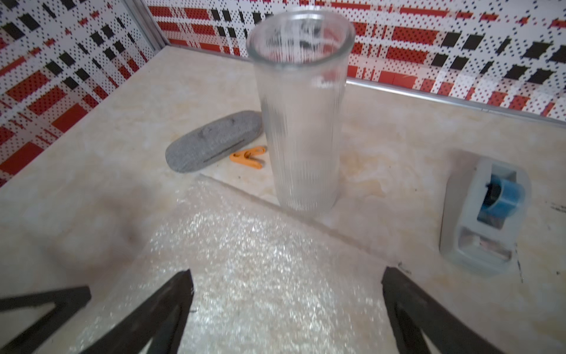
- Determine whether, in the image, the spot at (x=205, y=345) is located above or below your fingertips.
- below
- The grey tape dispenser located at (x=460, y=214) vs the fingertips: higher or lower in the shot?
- higher
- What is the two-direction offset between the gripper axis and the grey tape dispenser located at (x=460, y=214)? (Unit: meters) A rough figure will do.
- 0.20 m to the right / 0.05 m down
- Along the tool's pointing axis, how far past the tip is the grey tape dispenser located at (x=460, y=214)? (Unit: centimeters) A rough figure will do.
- 12 cm
